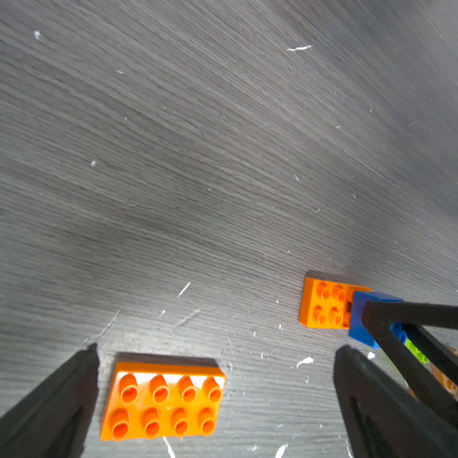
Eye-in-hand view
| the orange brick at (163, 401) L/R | left |
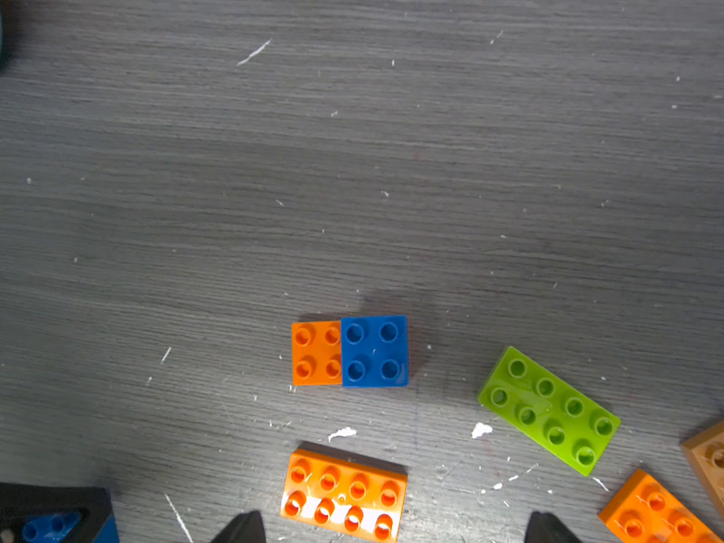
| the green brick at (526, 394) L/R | right |
